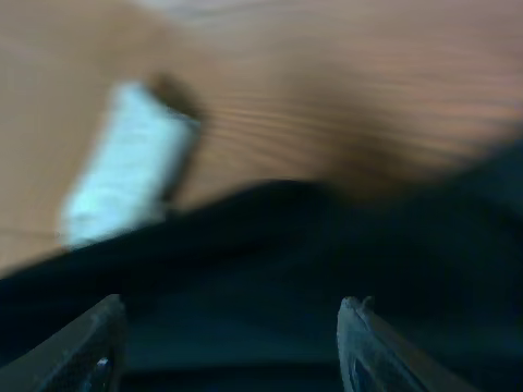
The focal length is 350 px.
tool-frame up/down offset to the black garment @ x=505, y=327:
7.8 cm down.
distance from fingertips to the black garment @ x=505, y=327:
18.7 cm.
